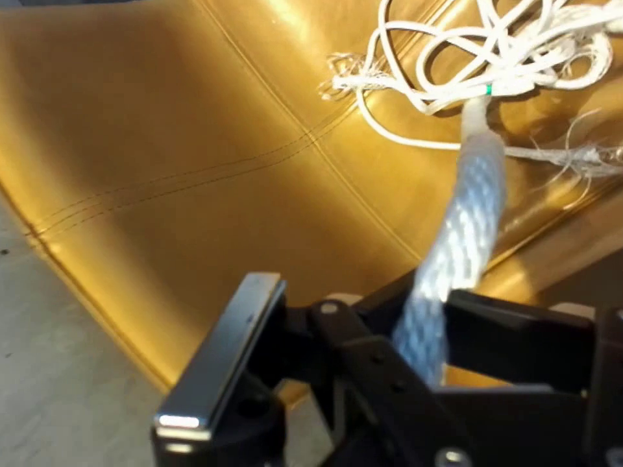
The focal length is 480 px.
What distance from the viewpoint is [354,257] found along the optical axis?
42.3 cm

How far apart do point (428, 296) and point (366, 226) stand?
322mm

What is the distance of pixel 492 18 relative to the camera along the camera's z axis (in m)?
0.40

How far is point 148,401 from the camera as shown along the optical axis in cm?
41.2

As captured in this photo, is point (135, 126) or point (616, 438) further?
point (135, 126)

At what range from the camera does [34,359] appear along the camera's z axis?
37.2cm

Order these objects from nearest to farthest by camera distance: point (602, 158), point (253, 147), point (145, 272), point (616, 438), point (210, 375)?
point (616, 438)
point (210, 375)
point (145, 272)
point (602, 158)
point (253, 147)

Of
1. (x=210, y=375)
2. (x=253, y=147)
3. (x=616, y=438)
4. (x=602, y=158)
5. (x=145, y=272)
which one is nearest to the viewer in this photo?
(x=616, y=438)

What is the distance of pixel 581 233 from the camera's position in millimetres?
397

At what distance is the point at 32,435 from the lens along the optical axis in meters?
0.34

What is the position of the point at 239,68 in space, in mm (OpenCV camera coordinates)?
(-73, -168, 490)

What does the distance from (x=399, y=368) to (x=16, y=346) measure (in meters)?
0.37

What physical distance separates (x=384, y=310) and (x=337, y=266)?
10.73 inches

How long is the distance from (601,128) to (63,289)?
470 millimetres

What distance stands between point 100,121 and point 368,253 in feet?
0.80

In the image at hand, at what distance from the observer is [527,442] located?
7.9 cm

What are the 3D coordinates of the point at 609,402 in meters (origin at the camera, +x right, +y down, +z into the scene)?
(0.050, 0.029, 0.077)

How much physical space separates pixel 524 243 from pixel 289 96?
0.898ft

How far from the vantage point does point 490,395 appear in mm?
92

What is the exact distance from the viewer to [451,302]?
0.432ft

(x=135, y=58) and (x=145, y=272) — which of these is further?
(x=135, y=58)

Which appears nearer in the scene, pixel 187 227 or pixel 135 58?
pixel 187 227

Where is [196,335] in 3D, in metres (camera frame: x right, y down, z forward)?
(-0.070, 0.063, 0.297)
